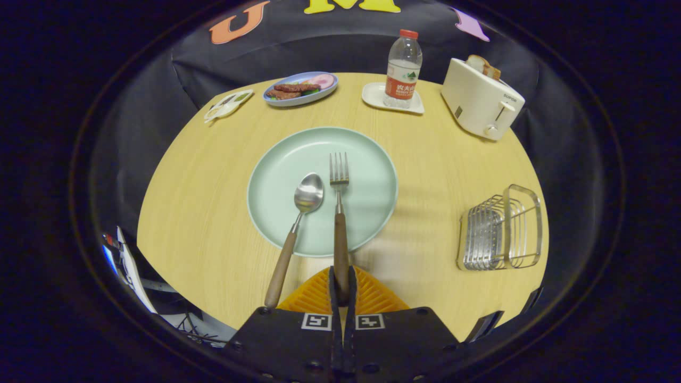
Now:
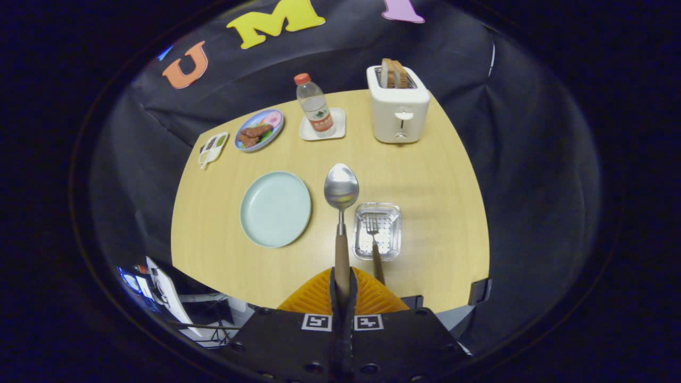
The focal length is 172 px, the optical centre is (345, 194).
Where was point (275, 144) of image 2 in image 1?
[322, 104]
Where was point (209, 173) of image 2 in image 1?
[215, 129]
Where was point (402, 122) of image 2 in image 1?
[499, 114]
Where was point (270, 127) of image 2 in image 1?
[318, 87]
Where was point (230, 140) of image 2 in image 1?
[254, 97]
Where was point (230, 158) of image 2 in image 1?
[250, 113]
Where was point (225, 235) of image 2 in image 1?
[208, 222]
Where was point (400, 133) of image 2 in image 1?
[493, 125]
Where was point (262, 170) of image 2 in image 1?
[298, 129]
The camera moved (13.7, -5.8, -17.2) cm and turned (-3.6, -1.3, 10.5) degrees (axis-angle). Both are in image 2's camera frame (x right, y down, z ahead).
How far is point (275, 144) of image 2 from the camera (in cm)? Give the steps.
Match in image 1: (322, 104)
Lens distortion: too large to triangulate
Estimated depth ≈ 48.9 cm
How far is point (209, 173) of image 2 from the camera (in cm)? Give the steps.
Match in image 1: (215, 129)
Lens distortion: too large to triangulate
Estimated depth ≈ 49.4 cm
